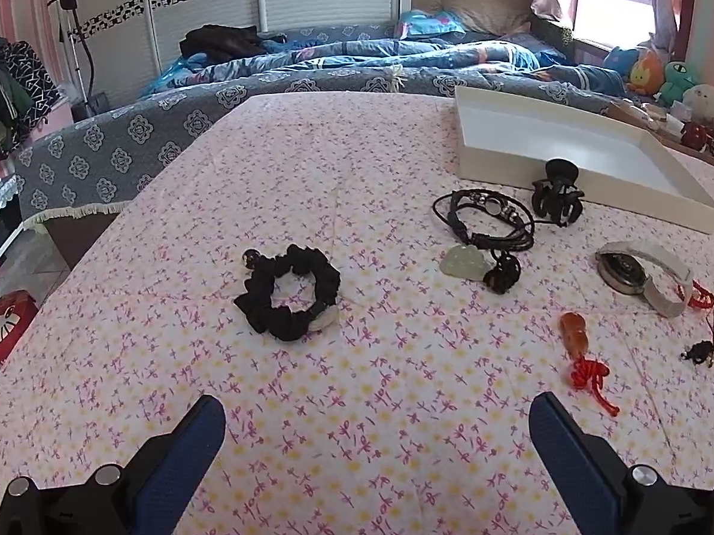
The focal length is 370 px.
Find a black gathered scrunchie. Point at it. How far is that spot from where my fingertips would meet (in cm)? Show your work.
Where the fingertips would meet: pixel (373, 391), depth ≈ 13.1 cm
Black gathered scrunchie: pixel (286, 325), depth ≈ 19.4 cm
Ahead = object depth - fingertip depth = 19.4 - 13.1 = 6.3 cm
Right of the fingertips ≈ -4.7 cm
Down from the fingertips ≈ -1.9 cm
Straight-line distance = √(ahead² + right² + down²) = √(6.3² + (-4.7)² + (-1.9)²) = 8.1 cm
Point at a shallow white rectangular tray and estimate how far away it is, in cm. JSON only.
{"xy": [509, 136], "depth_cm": 40.9}
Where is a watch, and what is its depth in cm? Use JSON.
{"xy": [619, 266], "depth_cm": 23.3}
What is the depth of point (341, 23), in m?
2.069
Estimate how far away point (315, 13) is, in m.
2.020
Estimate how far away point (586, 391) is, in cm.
17.5
